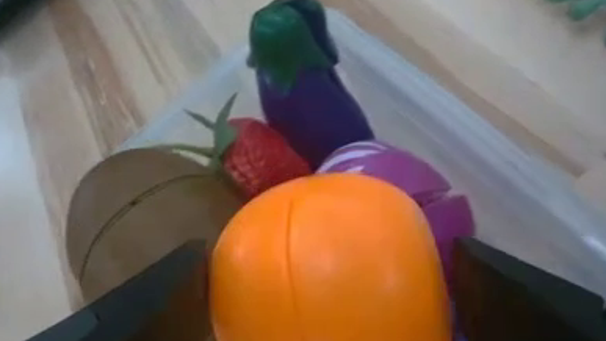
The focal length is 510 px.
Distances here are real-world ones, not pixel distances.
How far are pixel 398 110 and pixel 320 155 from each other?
56 millimetres

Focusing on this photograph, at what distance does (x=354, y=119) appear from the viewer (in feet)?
0.59

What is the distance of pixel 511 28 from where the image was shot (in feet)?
0.69

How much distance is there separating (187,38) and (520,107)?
188 millimetres

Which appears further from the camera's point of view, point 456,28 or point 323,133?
point 456,28

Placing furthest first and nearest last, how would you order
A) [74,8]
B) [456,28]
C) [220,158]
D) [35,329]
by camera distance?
[74,8], [35,329], [456,28], [220,158]

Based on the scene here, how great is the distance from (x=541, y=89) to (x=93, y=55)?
0.875ft

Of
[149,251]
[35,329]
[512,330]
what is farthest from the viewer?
[35,329]

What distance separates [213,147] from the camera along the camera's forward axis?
0.16 meters

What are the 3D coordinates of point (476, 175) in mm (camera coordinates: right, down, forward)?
(63, 2, 188)

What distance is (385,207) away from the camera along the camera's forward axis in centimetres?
10.2

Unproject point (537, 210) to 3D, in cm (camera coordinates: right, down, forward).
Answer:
(7.9, 1.3, 17.3)

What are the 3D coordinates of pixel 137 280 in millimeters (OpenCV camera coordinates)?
(-28, 18, 83)

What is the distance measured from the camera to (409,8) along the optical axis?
0.776ft

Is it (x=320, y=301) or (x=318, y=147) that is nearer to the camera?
(x=320, y=301)

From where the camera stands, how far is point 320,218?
0.324 ft

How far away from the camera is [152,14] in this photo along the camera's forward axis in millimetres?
320

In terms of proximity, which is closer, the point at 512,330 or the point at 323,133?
the point at 512,330

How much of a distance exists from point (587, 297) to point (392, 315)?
3.1 cm

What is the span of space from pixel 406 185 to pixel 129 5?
26.6cm

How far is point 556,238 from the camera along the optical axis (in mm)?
167

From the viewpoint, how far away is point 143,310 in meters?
0.07

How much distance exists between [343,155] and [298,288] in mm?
71
